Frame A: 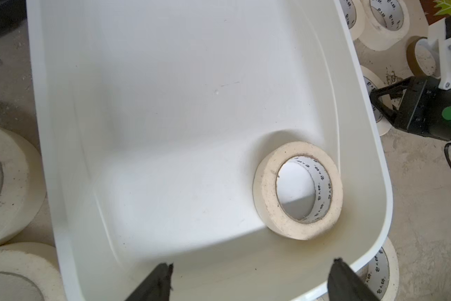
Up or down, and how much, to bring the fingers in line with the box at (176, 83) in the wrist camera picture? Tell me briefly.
You need 1.5 centimetres up.
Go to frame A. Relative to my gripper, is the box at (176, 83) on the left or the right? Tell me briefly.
left
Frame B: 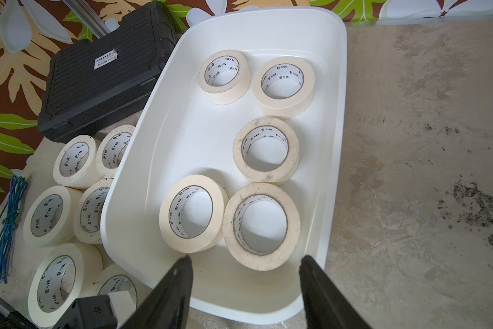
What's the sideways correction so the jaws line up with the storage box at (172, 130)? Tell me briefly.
Estimate: 15.2 centimetres left.
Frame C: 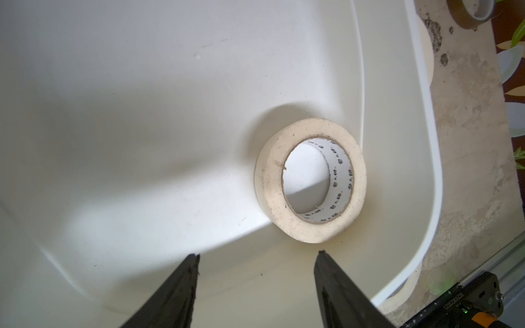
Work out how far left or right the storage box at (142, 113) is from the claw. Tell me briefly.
About 11.1 centimetres left.
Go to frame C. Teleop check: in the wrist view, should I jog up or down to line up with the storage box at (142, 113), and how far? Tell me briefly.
The storage box at (142, 113) is 4.7 centimetres up.
